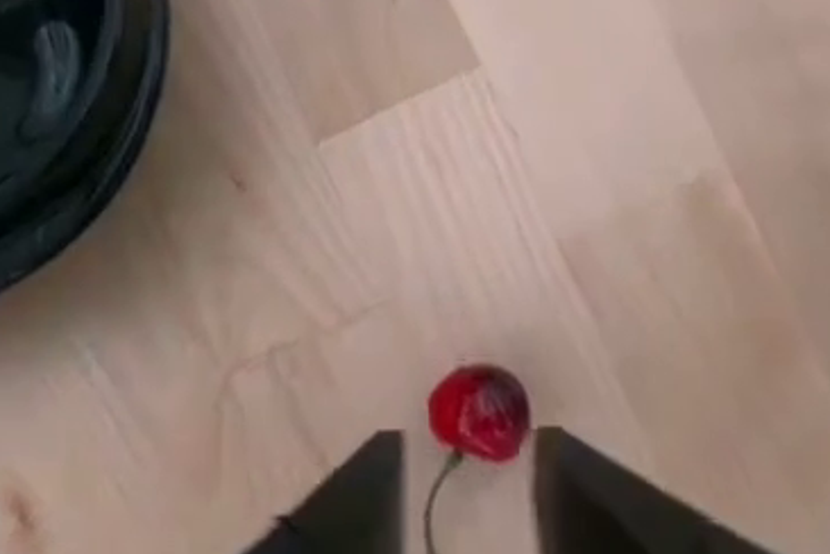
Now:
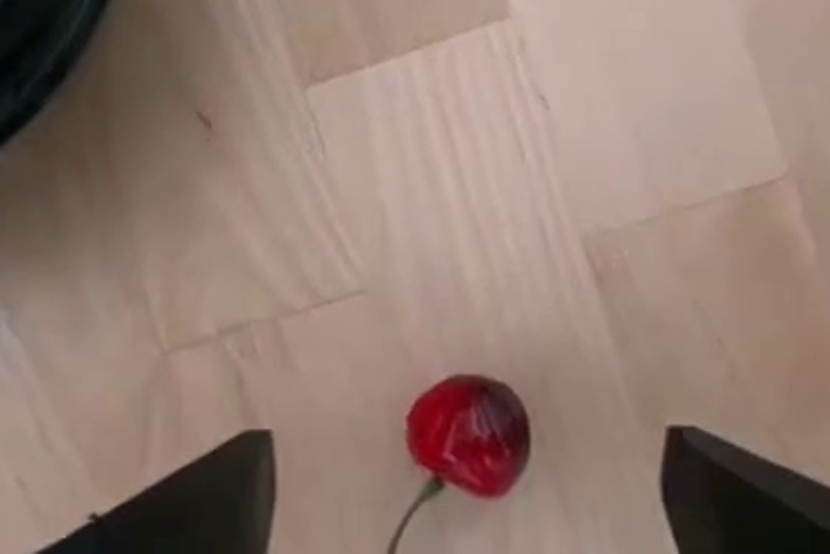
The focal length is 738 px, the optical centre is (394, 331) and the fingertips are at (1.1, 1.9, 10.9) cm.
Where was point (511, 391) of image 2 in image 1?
[510, 373]
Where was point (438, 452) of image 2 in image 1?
[456, 430]
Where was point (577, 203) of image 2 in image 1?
[549, 212]
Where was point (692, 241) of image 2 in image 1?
[650, 234]
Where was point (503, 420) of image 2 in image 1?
[505, 398]
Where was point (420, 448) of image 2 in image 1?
[441, 428]
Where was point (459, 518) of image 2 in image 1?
[478, 482]
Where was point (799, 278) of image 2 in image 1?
[747, 253]
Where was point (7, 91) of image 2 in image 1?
[89, 187]
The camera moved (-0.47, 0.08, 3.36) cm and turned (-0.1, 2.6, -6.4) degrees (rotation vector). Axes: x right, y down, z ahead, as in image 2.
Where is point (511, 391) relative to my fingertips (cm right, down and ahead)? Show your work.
Same point in image 1: (510, 373)
Lens distortion: small
Corrected for the turn = (510, 373) rotated by (0.1, -2.6, 6.4) degrees = (471, 382)
Disparity in x = 471 - 511 = -40 px
Pixels from centre = 471 - 394 = 77 px
Depth = (focal length × move right - pixels from centre × move ahead) / disparity = (738 × (-0.47) - 77 × 3.36) / (-40) = (-346.86 - 258.72) / (-40) = -605.58 / (-40) = 15.1 cm
Right of the camera = (x - centre x) × depth / focal length = (511 - 394) × 15.1 / 738 = 2.4 cm
Down from the camera = (y - centre y) × depth / focal length = (391 - 331) × 15.1 / 738 = 1.2 cm
Offset = (right, down, depth) - fingertips = (2.4, 1.2, 15.1) - (1.1, 1.9, 10.9) = (1.3, -0.7, 4.2) cm
Between the fingers? no
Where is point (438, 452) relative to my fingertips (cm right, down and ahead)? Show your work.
Same point in image 1: (456, 430)
Lens distortion: small
Corrected for the turn = (456, 430) rotated by (0.1, -2.6, 6.4) degrees = (411, 433)
Disparity in x = 411 - 438 = -27 px
Pixels from centre = 411 - 394 = 17 px
Depth = (focal length × move right - pixels from centre × move ahead) / disparity = (738 × (-0.47) - 17 × 3.36) / (-27) = (-346.86 - 57.12) / (-27) = -403.98 / (-27) = 15.0 cm
Right of the camera = (x - centre x) × depth / focal length = (438 - 394) × 15.0 / 738 = 0.9 cm
Down from the camera = (y - centre y) × depth / focal length = (452 - 331) × 15.0 / 738 = 2.5 cm
Offset = (right, down, depth) - fingertips = (0.9, 2.5, 15.0) - (1.1, 1.9, 10.9) = (-0.2, 0.6, 4.1) cm
Between the fingers? no
